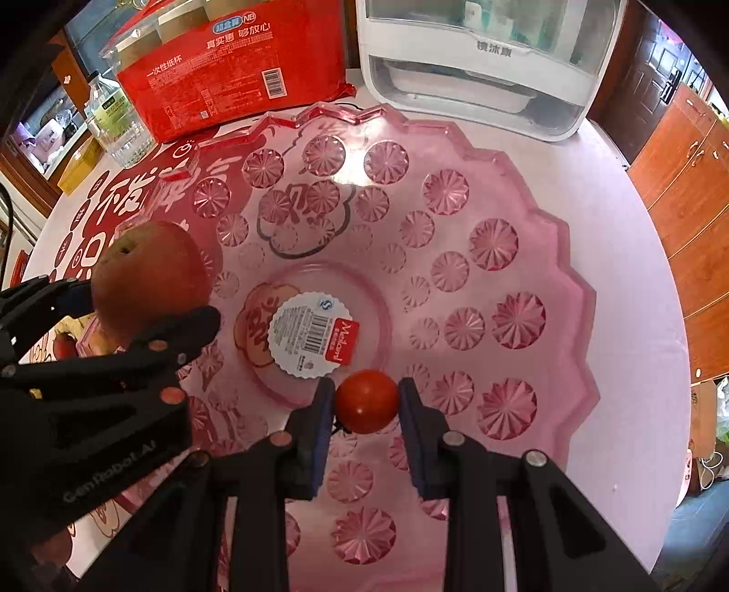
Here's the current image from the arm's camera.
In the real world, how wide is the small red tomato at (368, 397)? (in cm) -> 2.7cm.
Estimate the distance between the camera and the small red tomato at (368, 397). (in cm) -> 10.5cm.
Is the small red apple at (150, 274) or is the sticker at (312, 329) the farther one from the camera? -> The sticker.
